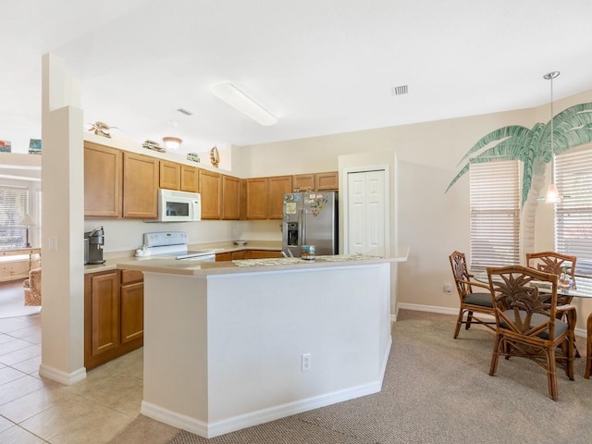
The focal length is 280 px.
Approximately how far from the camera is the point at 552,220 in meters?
3.72

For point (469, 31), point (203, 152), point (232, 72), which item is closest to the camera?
point (469, 31)

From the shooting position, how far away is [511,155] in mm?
4016

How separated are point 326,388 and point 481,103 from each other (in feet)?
13.1

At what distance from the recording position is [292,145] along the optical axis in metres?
5.43

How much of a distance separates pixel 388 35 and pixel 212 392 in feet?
9.99

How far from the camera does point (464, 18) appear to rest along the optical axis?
2.18 metres

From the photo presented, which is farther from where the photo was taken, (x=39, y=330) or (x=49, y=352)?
(x=39, y=330)

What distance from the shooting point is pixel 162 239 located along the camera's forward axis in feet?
13.1

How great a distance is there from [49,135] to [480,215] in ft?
17.5

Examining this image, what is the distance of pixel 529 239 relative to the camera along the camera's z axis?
12.8 feet

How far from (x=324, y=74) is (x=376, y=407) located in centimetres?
312

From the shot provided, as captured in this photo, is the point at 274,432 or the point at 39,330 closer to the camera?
the point at 274,432

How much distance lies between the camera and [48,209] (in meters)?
2.58

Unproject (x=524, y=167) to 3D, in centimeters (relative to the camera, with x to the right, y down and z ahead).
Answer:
(321, -76, 393)

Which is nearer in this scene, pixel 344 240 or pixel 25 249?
pixel 344 240

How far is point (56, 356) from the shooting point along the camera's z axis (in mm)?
2512

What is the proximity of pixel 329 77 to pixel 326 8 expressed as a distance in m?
0.99

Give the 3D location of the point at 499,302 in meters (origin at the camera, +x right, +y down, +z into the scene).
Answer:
(2.11, 0.84, 2.91)

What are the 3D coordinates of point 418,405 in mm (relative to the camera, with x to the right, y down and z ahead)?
(927, 1388, 2119)

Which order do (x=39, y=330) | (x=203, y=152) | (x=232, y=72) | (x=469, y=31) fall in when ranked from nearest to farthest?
(x=469, y=31) → (x=232, y=72) → (x=39, y=330) → (x=203, y=152)

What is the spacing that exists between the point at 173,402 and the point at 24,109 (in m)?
4.25

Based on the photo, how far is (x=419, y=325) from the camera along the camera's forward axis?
12.6 ft
